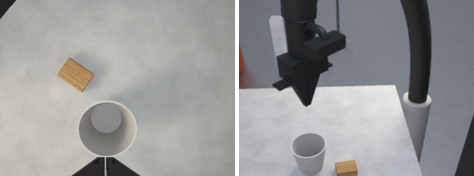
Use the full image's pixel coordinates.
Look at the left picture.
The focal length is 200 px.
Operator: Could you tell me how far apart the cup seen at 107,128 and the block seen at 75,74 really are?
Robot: 106 mm
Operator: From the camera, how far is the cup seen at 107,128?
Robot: 340 mm
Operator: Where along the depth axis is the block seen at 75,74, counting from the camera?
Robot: 316 mm
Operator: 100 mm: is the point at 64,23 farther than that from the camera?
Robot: yes
